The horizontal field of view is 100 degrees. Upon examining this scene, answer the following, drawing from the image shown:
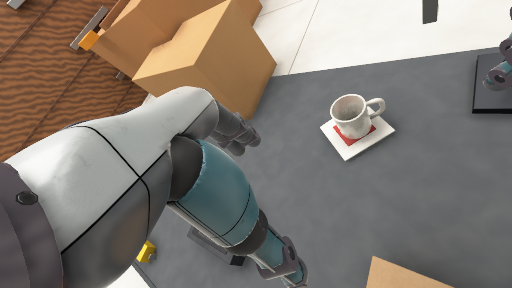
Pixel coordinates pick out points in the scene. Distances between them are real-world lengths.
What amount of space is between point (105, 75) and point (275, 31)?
3.810 ft

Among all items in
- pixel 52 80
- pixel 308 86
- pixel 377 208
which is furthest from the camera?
pixel 52 80

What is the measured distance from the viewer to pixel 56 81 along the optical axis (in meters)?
1.25

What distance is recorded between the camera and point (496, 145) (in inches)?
15.46

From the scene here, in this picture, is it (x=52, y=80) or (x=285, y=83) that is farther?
(x=52, y=80)

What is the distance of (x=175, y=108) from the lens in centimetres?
10.7

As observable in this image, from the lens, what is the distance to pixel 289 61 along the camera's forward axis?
2.833ft

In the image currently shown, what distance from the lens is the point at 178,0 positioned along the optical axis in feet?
2.83

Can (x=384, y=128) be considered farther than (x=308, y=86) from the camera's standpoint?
No

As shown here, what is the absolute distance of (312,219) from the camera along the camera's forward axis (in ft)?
1.69

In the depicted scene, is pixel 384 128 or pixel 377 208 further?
pixel 384 128

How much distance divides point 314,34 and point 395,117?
0.51 m

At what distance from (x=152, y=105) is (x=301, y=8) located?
1115 millimetres

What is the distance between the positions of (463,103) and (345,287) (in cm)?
45.0

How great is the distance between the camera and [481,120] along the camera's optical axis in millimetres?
422

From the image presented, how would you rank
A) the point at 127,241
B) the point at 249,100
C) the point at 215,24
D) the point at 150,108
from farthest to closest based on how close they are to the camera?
the point at 249,100 → the point at 215,24 → the point at 150,108 → the point at 127,241

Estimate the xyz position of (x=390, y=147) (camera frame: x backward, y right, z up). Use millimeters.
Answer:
(-492, 307, -8)

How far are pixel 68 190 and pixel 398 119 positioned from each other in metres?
0.60

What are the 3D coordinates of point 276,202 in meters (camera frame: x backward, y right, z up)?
(-0.589, 0.056, -0.160)

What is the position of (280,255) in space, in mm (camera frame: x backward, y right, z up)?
(-139, 16, -72)

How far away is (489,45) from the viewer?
48.5 centimetres

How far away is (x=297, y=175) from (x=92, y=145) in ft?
1.82

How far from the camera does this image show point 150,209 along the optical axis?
0.08 meters
